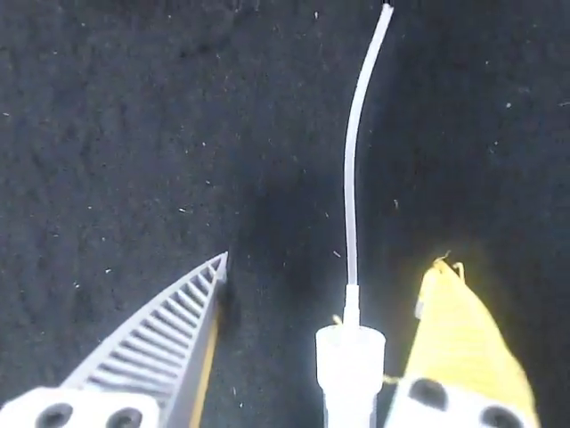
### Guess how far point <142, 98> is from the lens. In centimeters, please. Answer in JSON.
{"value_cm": 15.7}

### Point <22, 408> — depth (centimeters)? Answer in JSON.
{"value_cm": 6.9}

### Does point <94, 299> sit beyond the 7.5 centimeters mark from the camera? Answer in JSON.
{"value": true}

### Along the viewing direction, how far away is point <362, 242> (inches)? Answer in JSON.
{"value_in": 5.9}

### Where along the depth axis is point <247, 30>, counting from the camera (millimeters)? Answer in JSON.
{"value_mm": 157}

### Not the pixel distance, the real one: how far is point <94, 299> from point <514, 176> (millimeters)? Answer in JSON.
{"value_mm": 162}

